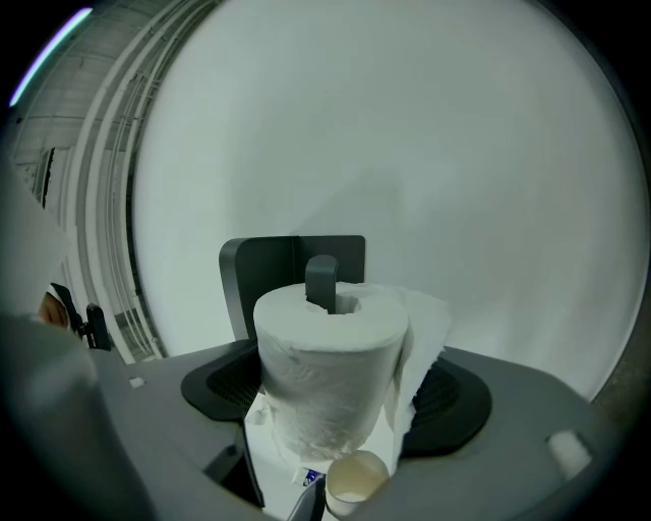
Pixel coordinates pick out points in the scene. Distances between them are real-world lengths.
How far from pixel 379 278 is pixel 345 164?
118 mm

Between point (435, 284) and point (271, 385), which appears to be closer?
point (271, 385)

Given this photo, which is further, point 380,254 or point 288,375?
point 380,254

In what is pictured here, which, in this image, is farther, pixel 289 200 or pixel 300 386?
pixel 289 200

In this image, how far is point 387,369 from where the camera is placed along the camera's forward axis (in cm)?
6.9

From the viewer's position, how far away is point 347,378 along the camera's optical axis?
6.5 cm

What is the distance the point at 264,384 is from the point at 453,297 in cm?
19.1

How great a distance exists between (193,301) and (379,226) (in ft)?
1.00

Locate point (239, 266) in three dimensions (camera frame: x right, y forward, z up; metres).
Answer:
(-0.060, 0.098, -0.003)

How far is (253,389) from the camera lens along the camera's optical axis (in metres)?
0.08

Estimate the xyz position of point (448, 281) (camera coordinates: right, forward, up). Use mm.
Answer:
(125, 135, -20)

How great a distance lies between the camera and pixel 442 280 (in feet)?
0.45

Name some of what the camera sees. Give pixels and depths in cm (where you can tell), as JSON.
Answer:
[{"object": "new toilet paper roll", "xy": [322, 366], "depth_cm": 6.5}, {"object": "peg", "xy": [320, 283]}, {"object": "black wall holder", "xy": [267, 270], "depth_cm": 12.5}]

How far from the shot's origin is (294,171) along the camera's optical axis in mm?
141

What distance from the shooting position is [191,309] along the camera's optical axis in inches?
8.35

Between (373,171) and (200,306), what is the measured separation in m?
0.31

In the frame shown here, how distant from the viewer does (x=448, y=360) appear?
58mm

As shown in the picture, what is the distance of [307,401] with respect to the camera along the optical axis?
0.07 m
